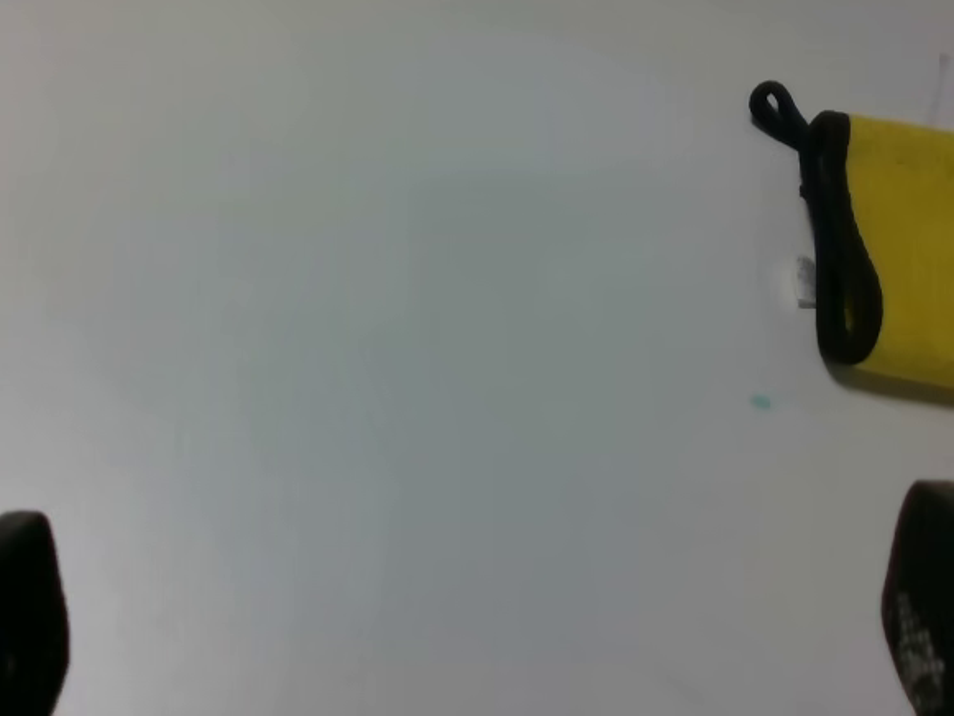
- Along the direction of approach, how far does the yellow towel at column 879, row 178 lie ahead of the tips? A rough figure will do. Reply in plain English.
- Close to 34 centimetres.
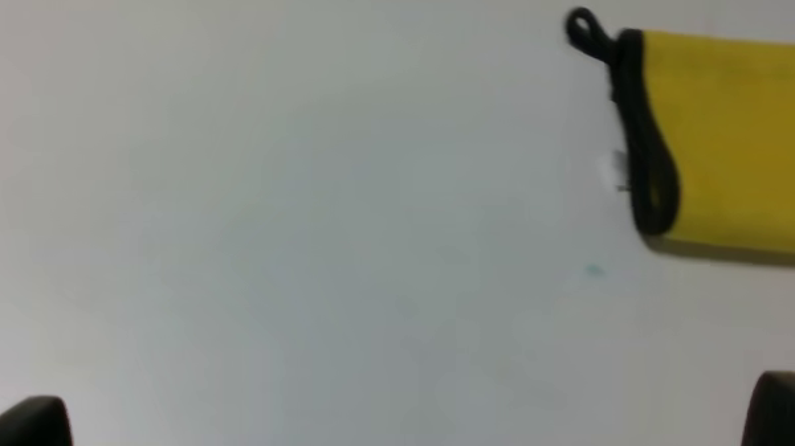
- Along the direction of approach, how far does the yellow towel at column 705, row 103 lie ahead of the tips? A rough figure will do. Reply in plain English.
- Close to 34 centimetres.
